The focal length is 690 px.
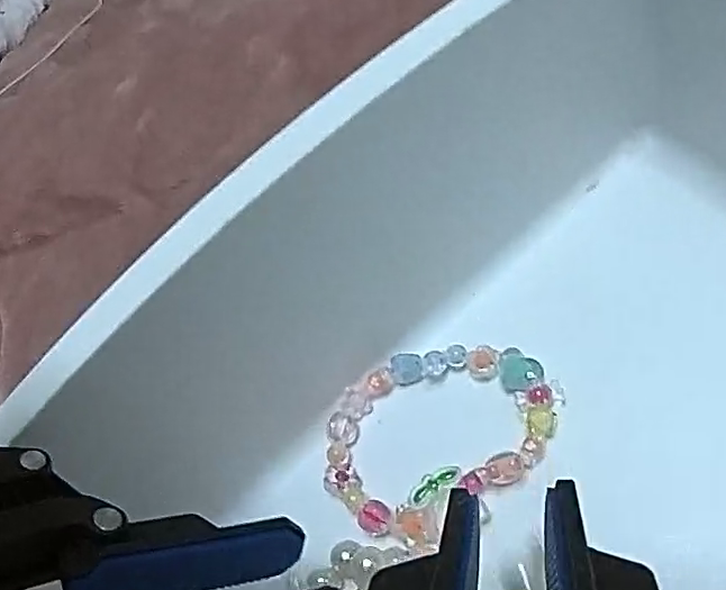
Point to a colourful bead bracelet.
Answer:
(441, 437)

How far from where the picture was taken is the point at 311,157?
0.179 metres

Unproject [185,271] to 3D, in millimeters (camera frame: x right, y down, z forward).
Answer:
(-46, -6, 176)

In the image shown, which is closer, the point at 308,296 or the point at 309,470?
the point at 308,296

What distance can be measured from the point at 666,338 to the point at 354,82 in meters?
0.132

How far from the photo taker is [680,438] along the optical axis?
0.196 metres

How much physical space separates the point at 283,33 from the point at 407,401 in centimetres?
24.4

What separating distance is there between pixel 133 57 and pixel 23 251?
0.147m

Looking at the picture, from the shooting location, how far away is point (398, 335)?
0.247 meters

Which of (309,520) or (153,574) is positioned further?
(309,520)

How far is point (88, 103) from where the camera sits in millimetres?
416

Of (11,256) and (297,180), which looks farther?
(11,256)

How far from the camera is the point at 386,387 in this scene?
9.70 inches

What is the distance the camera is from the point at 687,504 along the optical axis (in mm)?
185

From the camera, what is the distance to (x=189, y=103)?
37.7cm

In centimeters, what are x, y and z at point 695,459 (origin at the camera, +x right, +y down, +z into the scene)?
(10.1, 5.1, 19.1)

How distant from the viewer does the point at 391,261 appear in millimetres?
222

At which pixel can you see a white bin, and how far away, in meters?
(289, 168), 0.177 meters

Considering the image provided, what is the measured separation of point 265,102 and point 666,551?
11.34 inches
